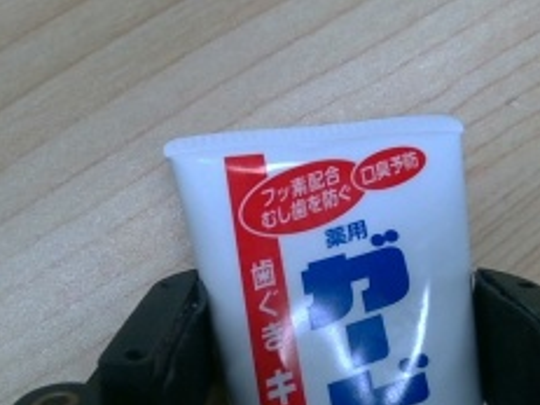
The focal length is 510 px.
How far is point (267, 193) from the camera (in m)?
0.079
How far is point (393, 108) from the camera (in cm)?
11.2
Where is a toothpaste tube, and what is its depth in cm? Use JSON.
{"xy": [326, 204], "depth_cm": 8.0}
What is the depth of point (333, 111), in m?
0.111
